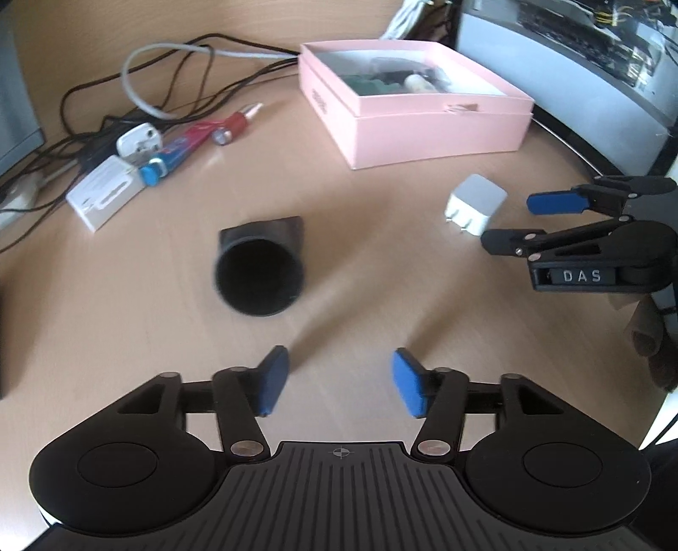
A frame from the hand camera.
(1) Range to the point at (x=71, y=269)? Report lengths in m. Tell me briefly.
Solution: Looks like 0.200 meters.
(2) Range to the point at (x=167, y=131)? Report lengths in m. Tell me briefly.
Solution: Looks like 0.311 meters.
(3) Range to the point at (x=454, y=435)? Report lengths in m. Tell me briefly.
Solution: Looks like 0.064 meters.
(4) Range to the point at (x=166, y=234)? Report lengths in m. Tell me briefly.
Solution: Looks like 0.219 meters.
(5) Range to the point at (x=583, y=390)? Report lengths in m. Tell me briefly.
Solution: Looks like 0.149 meters.
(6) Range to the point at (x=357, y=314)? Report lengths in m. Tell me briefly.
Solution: Looks like 0.183 meters.
